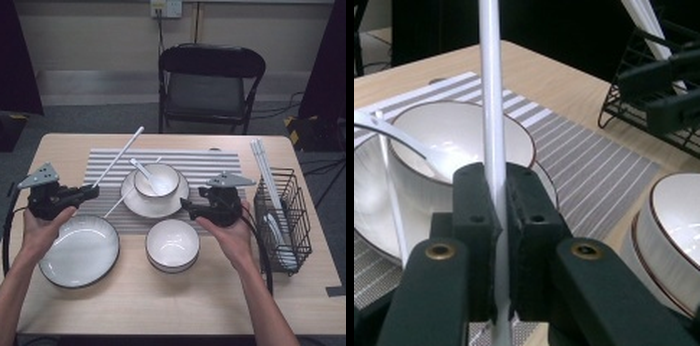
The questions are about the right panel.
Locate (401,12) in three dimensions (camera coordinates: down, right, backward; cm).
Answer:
(-64.6, -50.0, -138.1)

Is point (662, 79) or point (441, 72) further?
point (441, 72)

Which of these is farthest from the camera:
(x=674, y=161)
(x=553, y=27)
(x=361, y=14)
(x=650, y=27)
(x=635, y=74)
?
(x=553, y=27)

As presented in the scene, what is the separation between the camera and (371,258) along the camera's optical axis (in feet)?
0.832

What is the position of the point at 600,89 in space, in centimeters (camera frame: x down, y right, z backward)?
(-13.5, 11.4, -61.5)

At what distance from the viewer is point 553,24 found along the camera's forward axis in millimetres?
1198

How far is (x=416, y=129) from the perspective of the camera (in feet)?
0.964

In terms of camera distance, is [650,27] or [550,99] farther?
[550,99]

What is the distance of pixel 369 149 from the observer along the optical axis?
0.307 m

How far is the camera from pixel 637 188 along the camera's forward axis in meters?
0.418

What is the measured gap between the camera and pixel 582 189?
0.389 meters

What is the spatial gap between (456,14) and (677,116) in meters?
1.460

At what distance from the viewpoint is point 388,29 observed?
6.429 ft

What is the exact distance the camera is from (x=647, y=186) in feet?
1.395

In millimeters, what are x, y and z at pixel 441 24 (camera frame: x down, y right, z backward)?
(-647, -370, -1527)

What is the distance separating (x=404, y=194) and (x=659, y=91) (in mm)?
214

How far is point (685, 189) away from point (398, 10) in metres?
1.411

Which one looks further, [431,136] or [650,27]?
[650,27]

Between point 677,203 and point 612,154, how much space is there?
0.187 meters

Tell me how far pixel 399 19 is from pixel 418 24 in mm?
88

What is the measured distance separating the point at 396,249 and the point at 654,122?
0.641ft

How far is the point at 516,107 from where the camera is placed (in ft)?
1.633

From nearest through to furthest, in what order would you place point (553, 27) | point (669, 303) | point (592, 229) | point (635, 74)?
point (669, 303) < point (635, 74) < point (592, 229) < point (553, 27)
